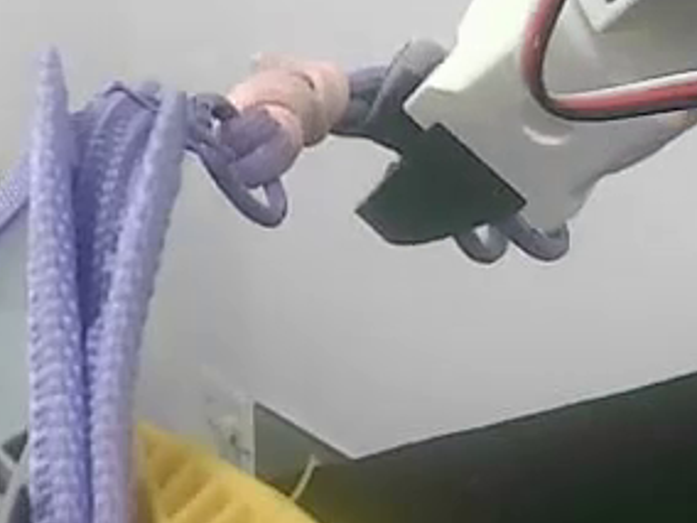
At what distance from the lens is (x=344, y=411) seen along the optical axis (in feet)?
4.259

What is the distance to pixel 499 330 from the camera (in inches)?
41.90

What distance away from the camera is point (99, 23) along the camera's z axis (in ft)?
4.950

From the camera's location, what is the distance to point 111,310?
0.115m

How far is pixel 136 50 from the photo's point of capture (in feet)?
4.793

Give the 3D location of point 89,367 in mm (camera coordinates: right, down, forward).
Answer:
(-27, 11, 115)

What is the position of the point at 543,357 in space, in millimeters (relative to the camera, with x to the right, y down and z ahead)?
(170, 84, 1027)

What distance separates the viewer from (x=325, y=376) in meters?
1.315

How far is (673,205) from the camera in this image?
0.891 metres

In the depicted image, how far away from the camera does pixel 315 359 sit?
1.321m

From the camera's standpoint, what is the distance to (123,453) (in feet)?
0.368
